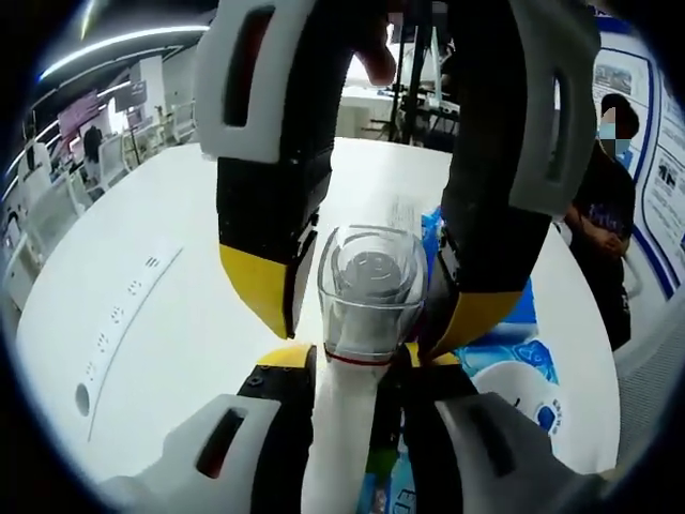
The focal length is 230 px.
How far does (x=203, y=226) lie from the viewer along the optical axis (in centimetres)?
25.2

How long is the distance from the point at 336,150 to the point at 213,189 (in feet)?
0.856

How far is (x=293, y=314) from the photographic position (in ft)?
0.224

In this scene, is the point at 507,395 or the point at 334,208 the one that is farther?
the point at 334,208

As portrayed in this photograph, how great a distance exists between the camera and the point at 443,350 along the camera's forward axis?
6.9 cm

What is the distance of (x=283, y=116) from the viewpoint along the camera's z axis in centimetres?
3.6

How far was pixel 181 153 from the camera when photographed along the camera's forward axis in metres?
0.511

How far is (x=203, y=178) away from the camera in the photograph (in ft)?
1.180

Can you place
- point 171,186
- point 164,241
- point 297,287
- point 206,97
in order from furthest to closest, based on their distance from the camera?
point 171,186 → point 164,241 → point 297,287 → point 206,97

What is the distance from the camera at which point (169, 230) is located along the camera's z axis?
244 millimetres

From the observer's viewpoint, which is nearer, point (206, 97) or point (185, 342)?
point (206, 97)

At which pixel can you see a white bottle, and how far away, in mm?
[345, 418], 118 mm

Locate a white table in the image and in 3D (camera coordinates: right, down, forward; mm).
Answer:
(161, 311), at (-187, 61, 157)

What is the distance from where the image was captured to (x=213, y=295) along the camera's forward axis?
180 millimetres

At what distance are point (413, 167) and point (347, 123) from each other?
5.921 ft

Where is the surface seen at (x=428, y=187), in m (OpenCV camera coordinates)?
(0.124, -0.099, 0.346)

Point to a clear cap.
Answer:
(369, 281)

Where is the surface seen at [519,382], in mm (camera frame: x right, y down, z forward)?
(80, 64, 72)

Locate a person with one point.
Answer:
(605, 203)

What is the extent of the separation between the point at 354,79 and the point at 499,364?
187.69 inches

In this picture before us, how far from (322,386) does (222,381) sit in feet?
0.249
